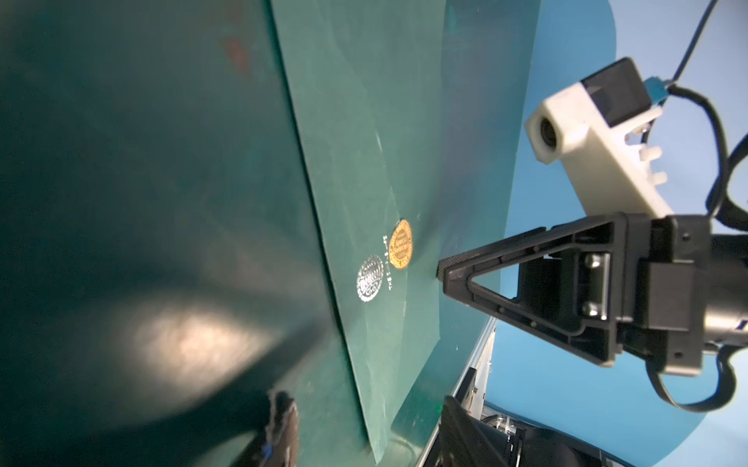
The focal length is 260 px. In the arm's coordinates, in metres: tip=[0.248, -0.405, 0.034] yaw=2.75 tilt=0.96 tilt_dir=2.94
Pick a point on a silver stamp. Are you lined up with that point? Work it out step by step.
Silver stamp: pixel (372, 268)
Where the gripper would land if it went straight down: (320, 373)
Gap right in the image ≈ 0.035 m
Gap up in the image ≈ 0.034 m
Image right, in the arm's axes = (cos(yaw), sin(yaw)) = (cos(2.75), sin(2.75)) = (-0.924, 0.382)
Image up, in the arm's axes = (-sin(yaw), cos(yaw)) = (-0.382, -0.924)
Move = gap right × image right + gap up × image up = 0.035 × (-0.924, 0.382) + 0.034 × (-0.382, -0.924) = (-0.045, -0.018) m
Target = tip + move = (0.248, -0.405) + (-0.045, -0.018) = (0.203, -0.423) m
Length of the move = √((-0.045)² + (-0.018)²) = 0.048 m
Lined up (within 0.02 m)? 0.048 ≥ 0.02, so no
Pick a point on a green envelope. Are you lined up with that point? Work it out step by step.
Green envelope: pixel (359, 51)
Where the gripper would land if it went straight down: (320, 373)
Gap right in the image ≈ 0.020 m
Gap up in the image ≈ 0.111 m
Image right, in the arm's axes = (cos(yaw), sin(yaw)) = (cos(2.75), sin(2.75)) = (-0.924, 0.382)
Image up, in the arm's axes = (-sin(yaw), cos(yaw)) = (-0.382, -0.924)
Move = gap right × image right + gap up × image up = 0.020 × (-0.924, 0.382) + 0.111 × (-0.382, -0.924) = (-0.061, -0.095) m
Target = tip + move = (0.248, -0.405) + (-0.061, -0.095) = (0.187, -0.500) m
Length of the move = √((-0.061)² + (-0.095)²) = 0.113 m
Lined up (within 0.02 m)? 0.113 ≥ 0.02, so no
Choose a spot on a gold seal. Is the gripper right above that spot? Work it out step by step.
Gold seal: pixel (401, 242)
Where the gripper would land if it went straight down: (320, 373)
Gap right in the image ≈ 0.062 m
Gap up in the image ≈ 0.039 m
Image right, in the arm's axes = (cos(yaw), sin(yaw)) = (cos(2.75), sin(2.75)) = (-0.924, 0.382)
Image up, in the arm's axes = (-sin(yaw), cos(yaw)) = (-0.382, -0.924)
Move = gap right × image right + gap up × image up = 0.062 × (-0.924, 0.382) + 0.039 × (-0.382, -0.924) = (-0.072, -0.012) m
Target = tip + move = (0.248, -0.405) + (-0.072, -0.012) = (0.176, -0.417) m
Length of the move = √((-0.072)² + (-0.012)²) = 0.073 m
Lined up (within 0.02 m)? 0.073 ≥ 0.02, so no
